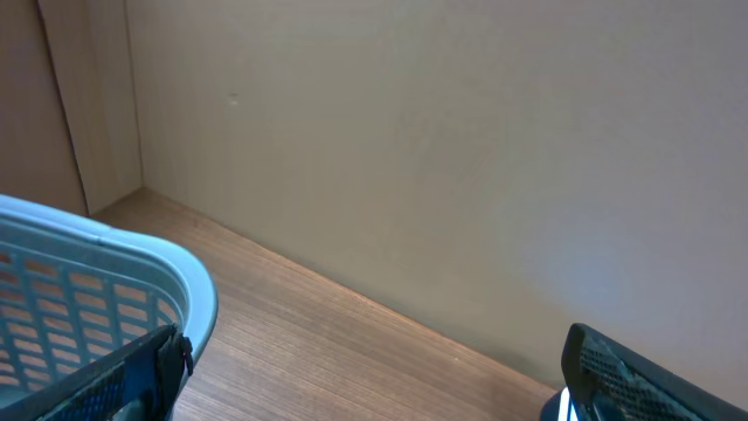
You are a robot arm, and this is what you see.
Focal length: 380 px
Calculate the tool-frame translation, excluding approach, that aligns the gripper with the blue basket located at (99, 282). It's 8.7 inches left and 4.4 inches down.
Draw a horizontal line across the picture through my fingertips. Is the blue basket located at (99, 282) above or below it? In the picture, the blue basket located at (99, 282) is above the fingertips.
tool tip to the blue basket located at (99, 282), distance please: Around 12.0 inches, I'd say.
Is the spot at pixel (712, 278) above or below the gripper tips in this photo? In the photo, the spot at pixel (712, 278) is above the gripper tips.
